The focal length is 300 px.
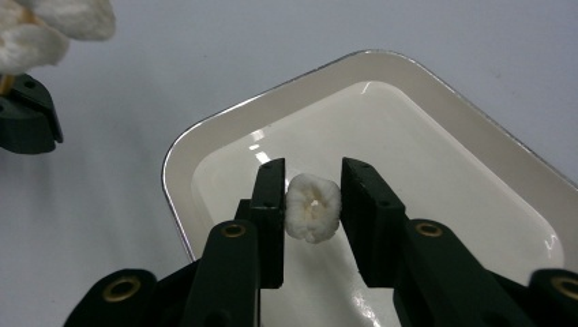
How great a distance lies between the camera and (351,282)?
121 mm

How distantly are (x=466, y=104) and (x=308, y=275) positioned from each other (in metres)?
0.115

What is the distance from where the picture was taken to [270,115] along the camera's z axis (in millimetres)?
166

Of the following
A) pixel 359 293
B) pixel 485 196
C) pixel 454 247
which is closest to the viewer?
pixel 454 247

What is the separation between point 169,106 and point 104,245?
0.285 ft

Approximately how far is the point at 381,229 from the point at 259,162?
93 mm

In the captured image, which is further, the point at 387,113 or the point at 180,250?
the point at 387,113

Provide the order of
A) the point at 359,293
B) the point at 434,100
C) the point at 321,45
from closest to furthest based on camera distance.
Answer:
the point at 359,293 → the point at 434,100 → the point at 321,45

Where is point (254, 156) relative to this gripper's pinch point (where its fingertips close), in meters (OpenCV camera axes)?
(-0.027, -0.010, 0.045)

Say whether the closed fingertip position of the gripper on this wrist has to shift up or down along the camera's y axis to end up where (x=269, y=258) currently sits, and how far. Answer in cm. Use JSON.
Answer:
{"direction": "down", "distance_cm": 1.7}

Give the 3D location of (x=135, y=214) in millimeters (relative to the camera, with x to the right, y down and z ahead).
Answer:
(-75, 25, 145)

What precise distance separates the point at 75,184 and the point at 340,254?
0.459 feet

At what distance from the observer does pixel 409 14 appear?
0.733ft

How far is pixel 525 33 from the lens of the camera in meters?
0.206

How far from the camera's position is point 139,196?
150 millimetres

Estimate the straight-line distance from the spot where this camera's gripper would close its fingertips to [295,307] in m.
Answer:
0.051

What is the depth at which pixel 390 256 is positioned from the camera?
7.3 cm

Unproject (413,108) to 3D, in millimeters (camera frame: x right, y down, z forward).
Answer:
(72, -32, 170)

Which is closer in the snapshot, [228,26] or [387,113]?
[387,113]

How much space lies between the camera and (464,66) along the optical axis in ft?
0.626

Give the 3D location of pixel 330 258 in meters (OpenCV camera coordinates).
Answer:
(0.018, 0.041, 0.127)

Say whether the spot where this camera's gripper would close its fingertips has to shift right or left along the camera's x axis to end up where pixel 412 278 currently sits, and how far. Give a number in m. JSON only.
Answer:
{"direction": "right", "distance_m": 0.017}

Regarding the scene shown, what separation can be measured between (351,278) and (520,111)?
0.141 m

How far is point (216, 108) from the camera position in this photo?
0.180 meters

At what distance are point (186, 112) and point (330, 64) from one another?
90mm

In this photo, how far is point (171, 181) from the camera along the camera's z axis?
0.445ft

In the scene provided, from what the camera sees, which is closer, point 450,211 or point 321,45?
point 450,211
